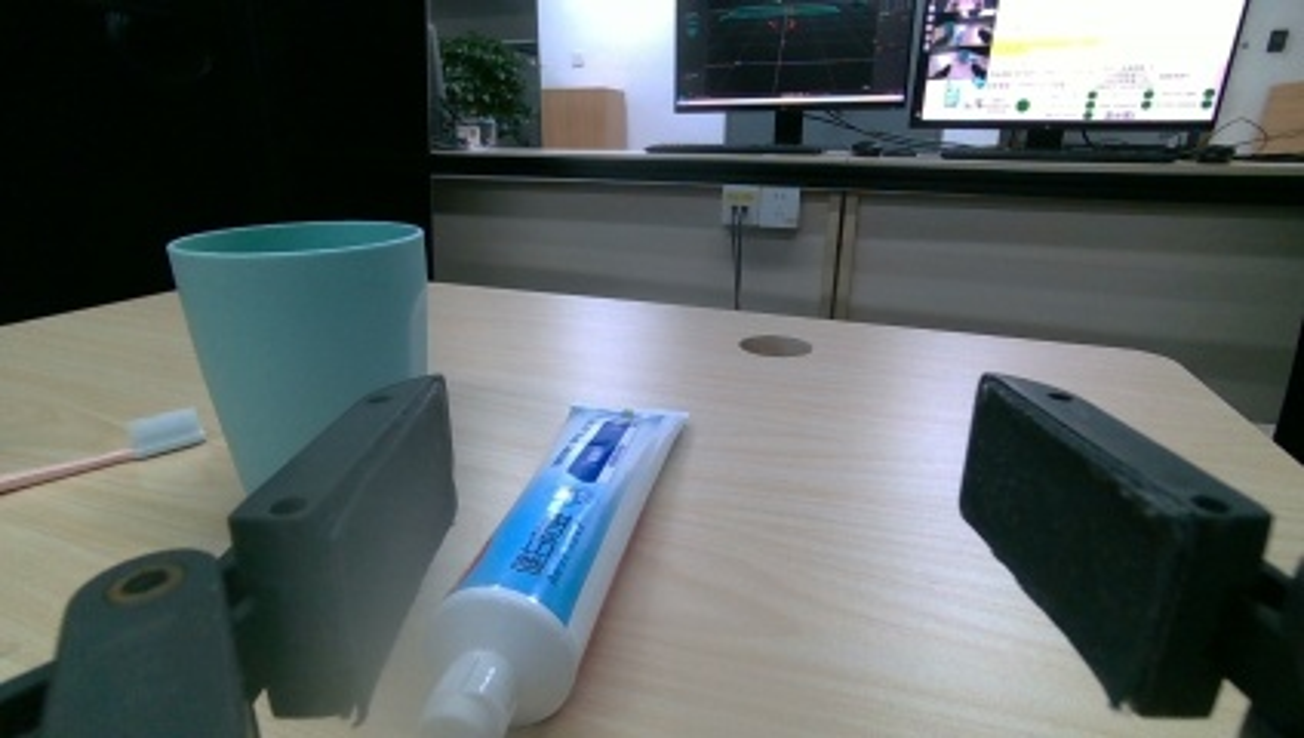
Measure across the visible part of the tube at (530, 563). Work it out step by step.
True size ~ 3.3 cm
Endpoints: (487, 545), (603, 595)
Apparent size = sqrt((603 - 487)**2 + (595 - 545)**2) = 126 px
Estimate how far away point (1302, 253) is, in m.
1.175
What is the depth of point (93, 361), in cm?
41.8
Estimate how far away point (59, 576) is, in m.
0.216
